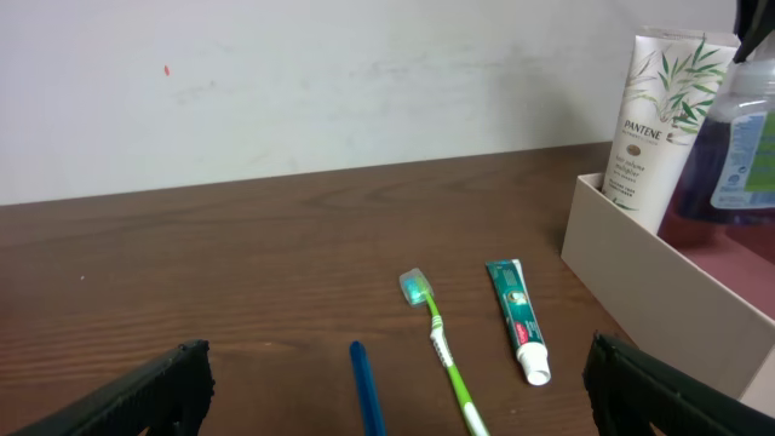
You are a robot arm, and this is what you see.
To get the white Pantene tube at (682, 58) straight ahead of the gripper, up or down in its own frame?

Up

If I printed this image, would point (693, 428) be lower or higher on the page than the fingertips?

Lower

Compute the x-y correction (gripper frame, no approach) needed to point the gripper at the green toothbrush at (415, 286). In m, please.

Right by 0.023 m; down by 0.143 m

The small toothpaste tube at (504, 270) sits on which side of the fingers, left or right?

Right

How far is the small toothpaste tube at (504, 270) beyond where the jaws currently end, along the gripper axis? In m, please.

About 0.238 m

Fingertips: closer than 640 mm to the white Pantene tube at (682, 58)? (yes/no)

Yes

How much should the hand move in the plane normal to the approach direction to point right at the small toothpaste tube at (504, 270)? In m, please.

Right by 0.106 m; down by 0.133 m

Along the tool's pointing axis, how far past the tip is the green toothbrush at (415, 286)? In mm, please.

About 228 mm

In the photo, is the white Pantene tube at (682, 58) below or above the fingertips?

Above

